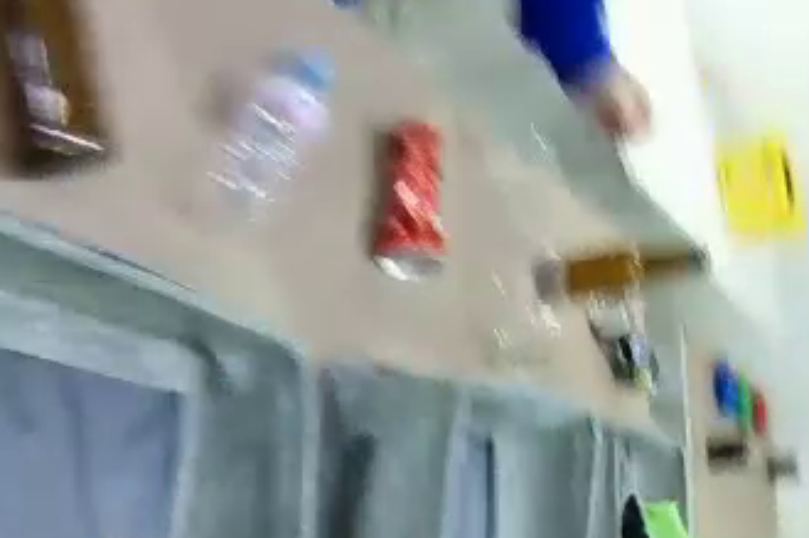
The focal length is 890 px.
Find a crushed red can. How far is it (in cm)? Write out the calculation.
Pixel: (409, 244)
Edges: (404, 279), (428, 124)
Size in the image = √((428 - 404)² + (279 - 124)²) = 157 px
Actual size ≈ 13.1 cm
Distance = focal length · actual size / size in the image = 890 · 13.1 / 157 = 74.3 cm
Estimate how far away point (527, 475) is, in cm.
80.6
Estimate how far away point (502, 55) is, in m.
2.453
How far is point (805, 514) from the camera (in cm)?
316.3
